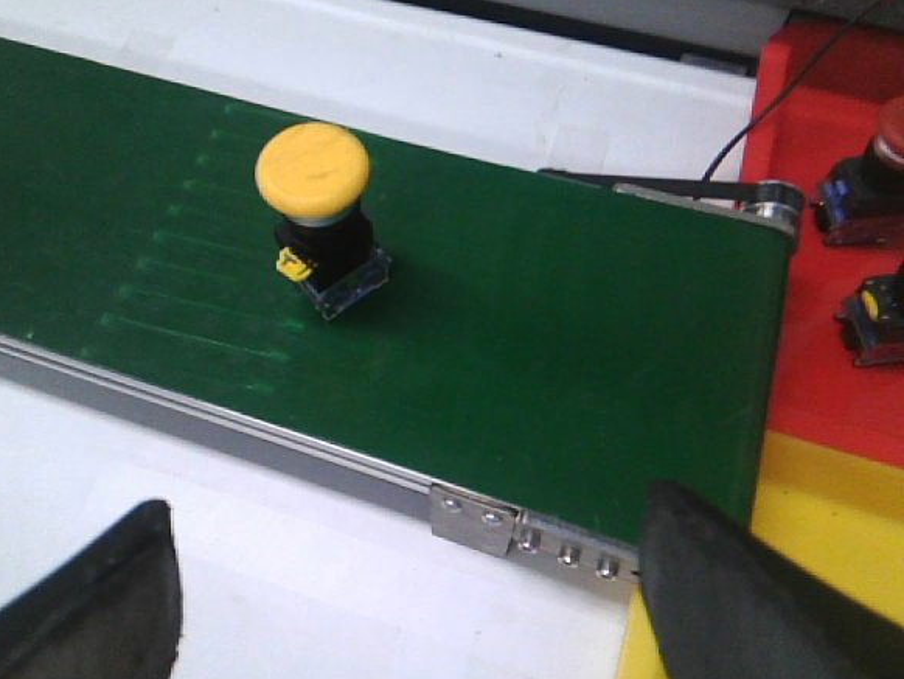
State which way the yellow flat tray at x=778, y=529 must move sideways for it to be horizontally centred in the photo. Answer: left
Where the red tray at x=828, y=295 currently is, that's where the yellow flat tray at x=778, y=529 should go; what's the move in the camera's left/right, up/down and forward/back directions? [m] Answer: right by 0.048 m, up by 0.104 m and forward by 0.049 m
